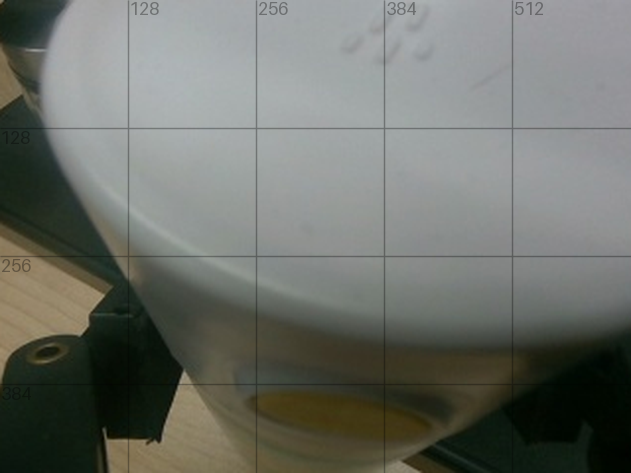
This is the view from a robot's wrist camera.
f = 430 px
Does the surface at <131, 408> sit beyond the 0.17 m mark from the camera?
No
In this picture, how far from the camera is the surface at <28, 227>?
0.194 m
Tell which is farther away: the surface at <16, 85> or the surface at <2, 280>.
The surface at <16, 85>
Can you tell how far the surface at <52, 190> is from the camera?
0.206 m
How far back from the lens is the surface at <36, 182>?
0.208 m
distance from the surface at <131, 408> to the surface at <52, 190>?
0.174 m
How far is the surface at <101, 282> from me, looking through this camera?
0.182 m
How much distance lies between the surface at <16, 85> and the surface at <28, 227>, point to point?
0.113 m
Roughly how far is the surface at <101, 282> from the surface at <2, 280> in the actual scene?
0.045 m
